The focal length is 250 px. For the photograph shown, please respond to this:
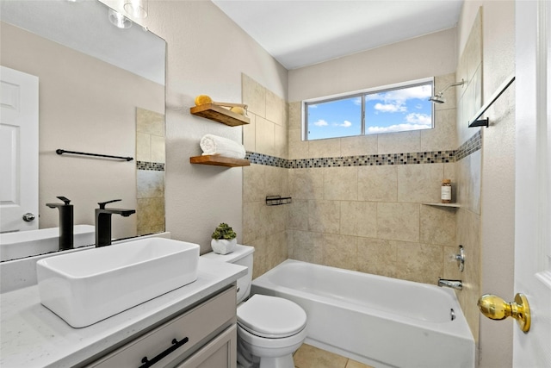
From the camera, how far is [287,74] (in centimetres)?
302

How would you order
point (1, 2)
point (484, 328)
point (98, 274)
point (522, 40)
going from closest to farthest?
point (522, 40) < point (98, 274) < point (1, 2) < point (484, 328)

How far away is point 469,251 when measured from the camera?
1.63m

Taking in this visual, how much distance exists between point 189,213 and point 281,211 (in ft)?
4.25

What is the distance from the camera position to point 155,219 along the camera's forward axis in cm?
150

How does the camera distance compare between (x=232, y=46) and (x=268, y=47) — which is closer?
(x=232, y=46)

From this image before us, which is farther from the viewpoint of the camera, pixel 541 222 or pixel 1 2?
pixel 1 2

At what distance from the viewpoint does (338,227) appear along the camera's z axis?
271 cm

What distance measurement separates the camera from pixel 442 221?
2252mm

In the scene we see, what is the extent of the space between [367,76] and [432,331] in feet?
7.43

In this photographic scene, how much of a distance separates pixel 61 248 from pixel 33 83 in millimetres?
698

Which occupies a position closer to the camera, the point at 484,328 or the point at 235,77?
the point at 484,328

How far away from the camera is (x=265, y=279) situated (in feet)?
7.89

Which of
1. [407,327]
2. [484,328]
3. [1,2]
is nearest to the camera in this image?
[1,2]

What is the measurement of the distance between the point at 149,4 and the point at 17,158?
111 centimetres

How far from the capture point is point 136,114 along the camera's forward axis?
4.57 ft

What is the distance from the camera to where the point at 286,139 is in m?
2.99

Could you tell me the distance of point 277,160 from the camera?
2785 mm

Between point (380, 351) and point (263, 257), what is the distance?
4.02 feet

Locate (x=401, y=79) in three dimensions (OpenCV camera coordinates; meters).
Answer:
(1.22, -1.01, 2.43)

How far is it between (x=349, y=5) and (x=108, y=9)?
1652 mm

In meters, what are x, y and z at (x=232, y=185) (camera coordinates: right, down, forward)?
(-0.37, 0.01, 2.13)

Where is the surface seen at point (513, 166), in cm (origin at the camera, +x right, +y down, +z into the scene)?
(96, -7, 102)
